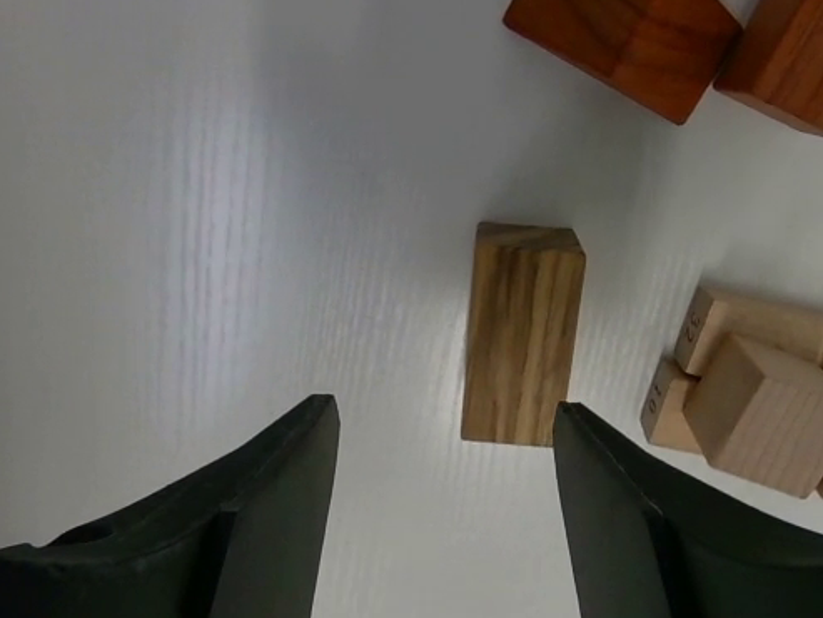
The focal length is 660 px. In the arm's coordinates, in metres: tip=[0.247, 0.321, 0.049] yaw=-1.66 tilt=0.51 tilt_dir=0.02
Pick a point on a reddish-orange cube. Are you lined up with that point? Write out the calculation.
Reddish-orange cube: pixel (620, 19)
Where the gripper would land: (452, 323)
Error right in the image ≈ 0.041 m
Error up in the image ≈ 0.087 m
Image right, in the arm's axes = (cos(yaw), sin(yaw)) = (cos(-1.66), sin(-1.66)) = (-0.089, -0.996)
Image up, in the arm's axes = (-sin(yaw), cos(yaw)) = (0.996, -0.089)
Move = error right × image right + error up × image up = 0.041 × (-0.089, -0.996) + 0.087 × (0.996, -0.089) = (0.083, -0.049) m
Target = tip + move = (0.247, 0.321) + (0.083, -0.049) = (0.330, 0.272) m
Length of the move = √(0.083² + (-0.049)²) = 0.096 m
Lined up (within 0.02 m)? 0.096 ≥ 0.02, so no
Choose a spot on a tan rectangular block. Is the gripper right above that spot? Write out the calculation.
Tan rectangular block: pixel (523, 333)
Where the gripper would land: (452, 323)
Error right in the image ≈ 0.020 m
Error up in the image ≈ 0.009 m
Image right, in the arm's axes = (cos(yaw), sin(yaw)) = (cos(-1.66), sin(-1.66)) = (-0.089, -0.996)
Image up, in the arm's axes = (-sin(yaw), cos(yaw)) = (0.996, -0.089)
Move = error right × image right + error up × image up = 0.020 × (-0.089, -0.996) + 0.009 × (0.996, -0.089) = (0.007, -0.021) m
Target = tip + move = (0.247, 0.321) + (0.007, -0.021) = (0.254, 0.300) m
Length of the move = √(0.007² + (-0.021)²) = 0.022 m
Lined up (within 0.02 m)? 0.022 ≥ 0.02, so no
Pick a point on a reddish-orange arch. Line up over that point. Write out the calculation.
Reddish-orange arch: pixel (813, 19)
Where the gripper would land: (452, 323)
Error right in the image ≈ 0.084 m
Error up in the image ≈ 0.087 m
Image right, in the arm's axes = (cos(yaw), sin(yaw)) = (cos(-1.66), sin(-1.66)) = (-0.089, -0.996)
Image up, in the arm's axes = (-sin(yaw), cos(yaw)) = (0.996, -0.089)
Move = error right × image right + error up × image up = 0.084 × (-0.089, -0.996) + 0.087 × (0.996, -0.089) = (0.079, -0.091) m
Target = tip + move = (0.247, 0.321) + (0.079, -0.091) = (0.326, 0.230) m
Length of the move = √(0.079² + (-0.091)²) = 0.121 m
Lined up already (within 0.02 m)? 0.121 ≥ 0.02, so no
